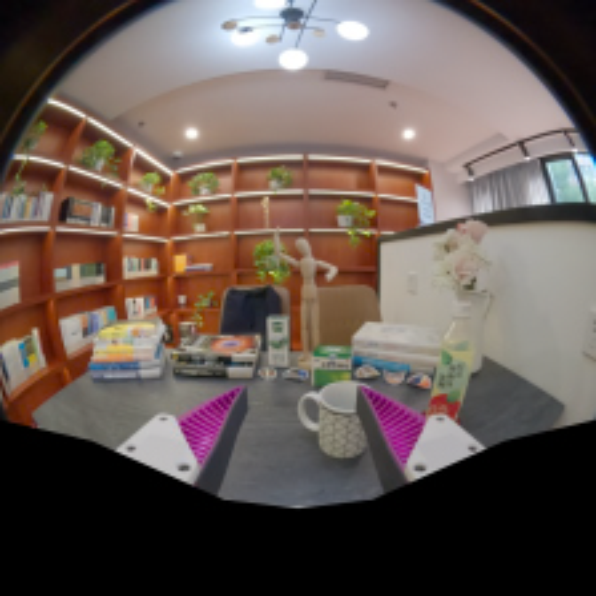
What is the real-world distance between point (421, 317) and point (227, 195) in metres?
2.258

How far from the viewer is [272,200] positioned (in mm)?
2456

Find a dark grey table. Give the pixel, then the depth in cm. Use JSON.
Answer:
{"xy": [280, 448], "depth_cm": 29.0}

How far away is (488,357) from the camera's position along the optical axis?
1.612ft

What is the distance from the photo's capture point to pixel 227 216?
247.9 cm

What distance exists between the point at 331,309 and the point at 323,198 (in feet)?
5.714

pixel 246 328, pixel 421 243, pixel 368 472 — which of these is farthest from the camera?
pixel 246 328

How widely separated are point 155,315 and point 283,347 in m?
2.494

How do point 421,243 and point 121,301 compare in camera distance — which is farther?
point 121,301

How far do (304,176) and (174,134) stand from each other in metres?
1.535

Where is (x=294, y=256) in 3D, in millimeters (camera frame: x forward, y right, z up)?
(2540, -61, 440)

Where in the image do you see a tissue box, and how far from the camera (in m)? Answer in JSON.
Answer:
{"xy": [397, 355], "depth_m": 0.510}

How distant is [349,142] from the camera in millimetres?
2117

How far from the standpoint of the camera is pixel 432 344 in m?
0.479

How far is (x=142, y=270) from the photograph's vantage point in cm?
211.9

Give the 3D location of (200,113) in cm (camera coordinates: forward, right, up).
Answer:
(142.7, -88.8, 165.2)

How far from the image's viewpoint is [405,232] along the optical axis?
102.9cm

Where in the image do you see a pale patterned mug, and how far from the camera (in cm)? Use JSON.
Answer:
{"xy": [339, 416], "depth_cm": 25.5}

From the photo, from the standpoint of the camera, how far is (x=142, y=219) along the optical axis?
2.084 metres

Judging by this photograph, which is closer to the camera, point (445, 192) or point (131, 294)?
point (131, 294)
